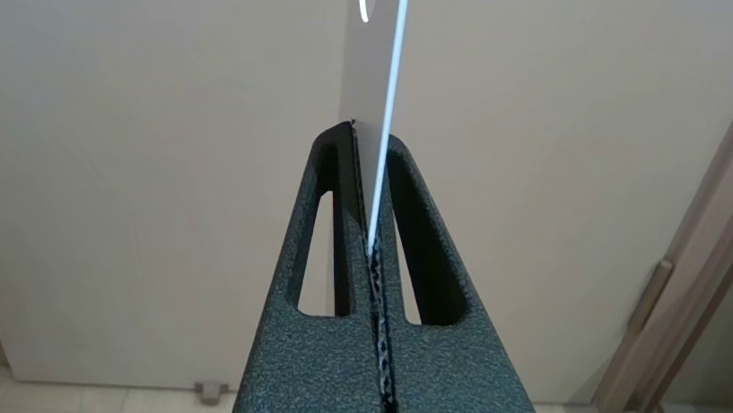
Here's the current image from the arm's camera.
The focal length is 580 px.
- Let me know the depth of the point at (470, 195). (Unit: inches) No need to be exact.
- 28 inches
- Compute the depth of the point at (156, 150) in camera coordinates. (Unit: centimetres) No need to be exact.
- 66 centimetres
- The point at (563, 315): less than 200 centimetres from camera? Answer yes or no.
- yes
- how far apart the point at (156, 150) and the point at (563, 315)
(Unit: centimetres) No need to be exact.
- 59 centimetres
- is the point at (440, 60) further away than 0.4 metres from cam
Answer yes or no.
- yes
